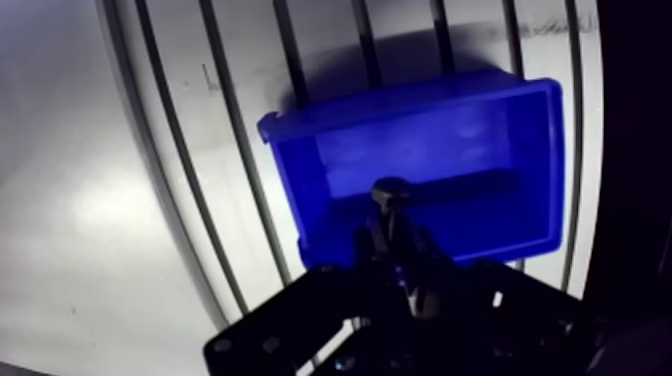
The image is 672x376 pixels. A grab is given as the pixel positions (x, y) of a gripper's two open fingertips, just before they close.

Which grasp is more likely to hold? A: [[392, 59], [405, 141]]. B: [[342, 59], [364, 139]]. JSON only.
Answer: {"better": "A", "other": "off_balance"}

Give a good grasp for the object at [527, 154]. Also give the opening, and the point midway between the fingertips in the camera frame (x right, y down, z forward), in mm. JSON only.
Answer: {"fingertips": [[398, 74], [408, 124]], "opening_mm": 29, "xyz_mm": [44, -50, 200]}

